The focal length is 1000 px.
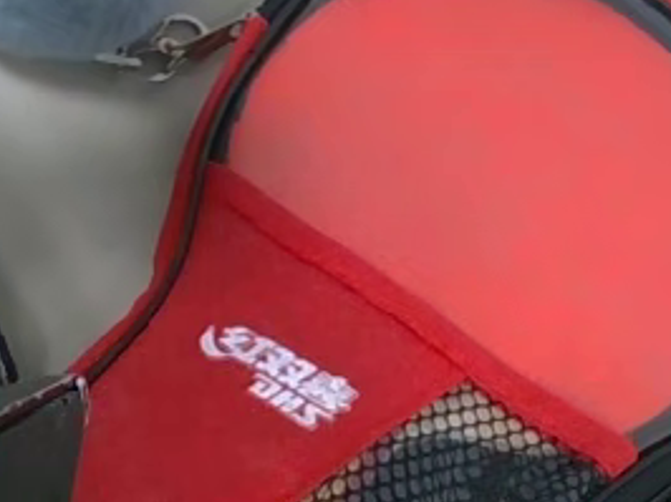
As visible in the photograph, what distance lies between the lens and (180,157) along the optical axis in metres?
0.275

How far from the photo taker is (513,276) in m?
0.288

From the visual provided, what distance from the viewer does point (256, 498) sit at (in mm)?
227

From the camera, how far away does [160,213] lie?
0.266 metres

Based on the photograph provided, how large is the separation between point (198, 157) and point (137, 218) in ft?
0.078

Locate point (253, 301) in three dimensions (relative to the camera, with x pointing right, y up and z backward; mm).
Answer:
(-21, -13, -254)

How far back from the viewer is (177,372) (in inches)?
9.39

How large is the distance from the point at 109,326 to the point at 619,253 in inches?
5.96

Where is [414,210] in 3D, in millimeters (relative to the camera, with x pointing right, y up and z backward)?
(22, 11, -287)

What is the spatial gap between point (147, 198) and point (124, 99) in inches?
1.22

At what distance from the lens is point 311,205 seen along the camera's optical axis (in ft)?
0.898

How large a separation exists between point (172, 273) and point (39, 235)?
0.118 ft

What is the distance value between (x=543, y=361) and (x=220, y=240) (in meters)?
0.095

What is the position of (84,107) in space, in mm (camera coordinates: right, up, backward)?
(-69, 39, -273)

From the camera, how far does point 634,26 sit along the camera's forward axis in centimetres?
34.0

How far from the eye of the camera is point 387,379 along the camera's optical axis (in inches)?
9.97

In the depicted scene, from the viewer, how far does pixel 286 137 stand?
0.925 ft

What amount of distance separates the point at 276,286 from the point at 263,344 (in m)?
0.017
